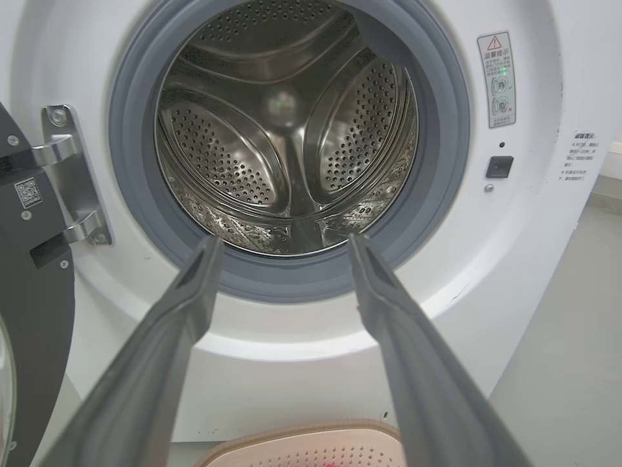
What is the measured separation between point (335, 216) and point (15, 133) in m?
0.608

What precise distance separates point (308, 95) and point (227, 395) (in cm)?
55.4

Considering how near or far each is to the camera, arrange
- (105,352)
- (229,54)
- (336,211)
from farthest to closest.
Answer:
(336,211) > (229,54) > (105,352)

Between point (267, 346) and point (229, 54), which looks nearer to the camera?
point (267, 346)

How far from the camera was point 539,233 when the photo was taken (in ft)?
1.164

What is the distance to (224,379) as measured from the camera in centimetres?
43.8

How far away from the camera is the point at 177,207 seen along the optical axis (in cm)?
39.0

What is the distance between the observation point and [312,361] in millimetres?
432

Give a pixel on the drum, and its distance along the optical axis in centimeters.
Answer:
(281,123), 65.7 centimeters

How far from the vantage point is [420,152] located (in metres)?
0.358

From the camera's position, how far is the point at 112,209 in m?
0.318

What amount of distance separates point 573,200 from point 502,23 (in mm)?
195

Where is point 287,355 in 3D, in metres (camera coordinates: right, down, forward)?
(-0.031, 0.162, 0.428)

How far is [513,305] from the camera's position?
41.1 cm

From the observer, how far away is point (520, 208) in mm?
346

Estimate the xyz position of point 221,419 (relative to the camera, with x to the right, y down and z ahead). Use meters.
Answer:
(-0.138, 0.289, 0.491)

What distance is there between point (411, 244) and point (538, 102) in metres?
0.180

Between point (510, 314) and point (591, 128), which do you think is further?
point (510, 314)
